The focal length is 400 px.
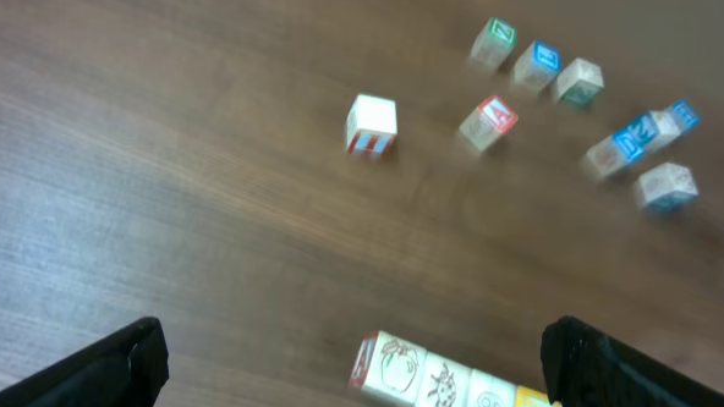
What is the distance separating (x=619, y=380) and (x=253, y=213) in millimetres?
225

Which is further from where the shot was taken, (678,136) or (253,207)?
(678,136)

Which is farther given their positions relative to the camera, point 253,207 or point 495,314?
point 495,314

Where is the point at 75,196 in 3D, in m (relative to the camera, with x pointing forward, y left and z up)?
(0.232, 0.169, 0.004)

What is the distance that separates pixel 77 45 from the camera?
0.908 ft

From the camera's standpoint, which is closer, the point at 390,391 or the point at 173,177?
the point at 390,391

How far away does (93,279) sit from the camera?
217 millimetres

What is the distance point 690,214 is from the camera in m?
0.41

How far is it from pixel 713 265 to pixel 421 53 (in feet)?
1.16

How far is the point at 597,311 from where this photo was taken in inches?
12.33

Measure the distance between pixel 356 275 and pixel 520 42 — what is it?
1.137 feet

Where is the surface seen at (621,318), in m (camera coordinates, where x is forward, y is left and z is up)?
(0.318, -0.209, -0.093)

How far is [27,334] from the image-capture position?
0.649 feet

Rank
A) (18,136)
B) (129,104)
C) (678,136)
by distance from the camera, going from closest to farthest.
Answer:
(18,136), (129,104), (678,136)

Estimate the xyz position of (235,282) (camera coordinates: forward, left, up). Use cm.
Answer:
(23.9, 7.6, -4.8)

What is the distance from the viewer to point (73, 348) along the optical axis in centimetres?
20.1

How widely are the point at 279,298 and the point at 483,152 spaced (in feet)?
0.72

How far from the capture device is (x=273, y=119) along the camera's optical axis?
0.980 feet

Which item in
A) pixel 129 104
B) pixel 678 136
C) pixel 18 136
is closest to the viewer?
pixel 18 136

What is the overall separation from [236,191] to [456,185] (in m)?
0.17

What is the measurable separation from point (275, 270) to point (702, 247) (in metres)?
0.41

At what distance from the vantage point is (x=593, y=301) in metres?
0.32

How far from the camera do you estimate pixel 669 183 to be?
0.37 metres
